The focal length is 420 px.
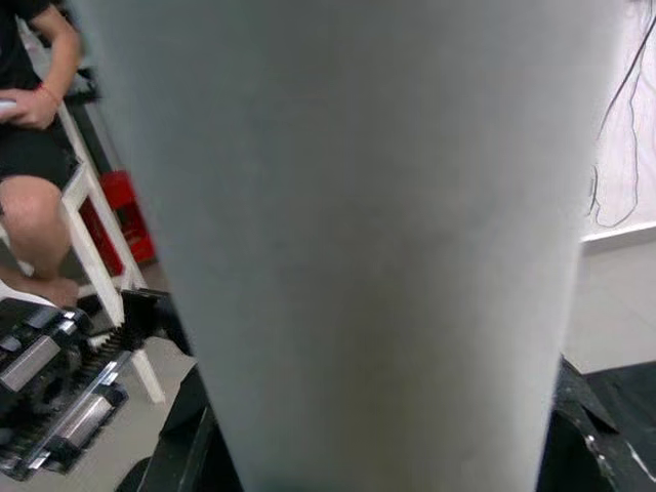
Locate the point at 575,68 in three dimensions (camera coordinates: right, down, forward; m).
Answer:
(0.024, -0.017, 0.039)

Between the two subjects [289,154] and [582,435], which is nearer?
[289,154]

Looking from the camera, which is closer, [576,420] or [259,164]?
[259,164]

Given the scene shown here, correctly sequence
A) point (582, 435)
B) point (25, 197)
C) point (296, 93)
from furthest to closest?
point (25, 197)
point (582, 435)
point (296, 93)

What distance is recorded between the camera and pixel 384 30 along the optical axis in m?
0.035

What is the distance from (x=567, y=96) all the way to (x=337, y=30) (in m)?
0.023

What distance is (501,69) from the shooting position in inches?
1.47

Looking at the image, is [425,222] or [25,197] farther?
[25,197]

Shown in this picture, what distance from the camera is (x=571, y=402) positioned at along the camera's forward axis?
62 mm

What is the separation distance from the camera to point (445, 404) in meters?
0.053

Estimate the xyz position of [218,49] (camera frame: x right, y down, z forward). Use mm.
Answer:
(-9, -17, 36)

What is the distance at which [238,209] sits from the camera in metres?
0.042

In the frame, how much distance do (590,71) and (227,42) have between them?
3.5 centimetres

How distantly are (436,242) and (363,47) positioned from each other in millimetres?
20

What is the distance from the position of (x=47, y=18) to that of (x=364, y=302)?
3.994ft

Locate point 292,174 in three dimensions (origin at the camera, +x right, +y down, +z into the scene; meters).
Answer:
(-0.003, -0.007, 0.040)

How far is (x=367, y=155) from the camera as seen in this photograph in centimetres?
3.9

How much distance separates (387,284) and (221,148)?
0.071 feet

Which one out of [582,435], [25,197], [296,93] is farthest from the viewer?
[25,197]

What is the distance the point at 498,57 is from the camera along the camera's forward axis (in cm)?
3.7

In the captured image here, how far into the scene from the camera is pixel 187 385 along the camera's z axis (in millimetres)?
69

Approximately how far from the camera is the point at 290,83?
37 mm
